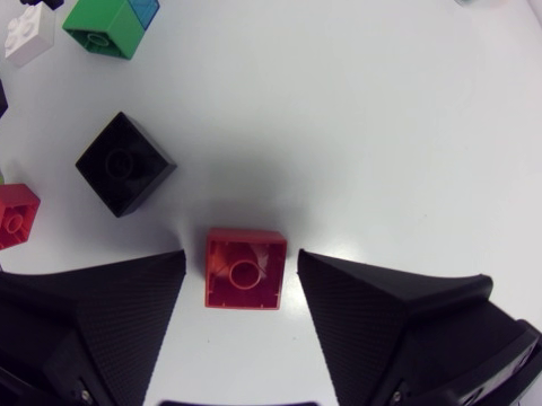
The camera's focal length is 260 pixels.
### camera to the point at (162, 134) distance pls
About 0.111 meters.

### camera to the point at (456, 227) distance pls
About 0.144 meters.

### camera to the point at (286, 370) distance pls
About 0.134 meters.

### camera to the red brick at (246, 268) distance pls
About 0.112 meters.

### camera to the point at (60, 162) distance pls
About 0.103 meters.

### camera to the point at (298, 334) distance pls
About 0.132 meters.

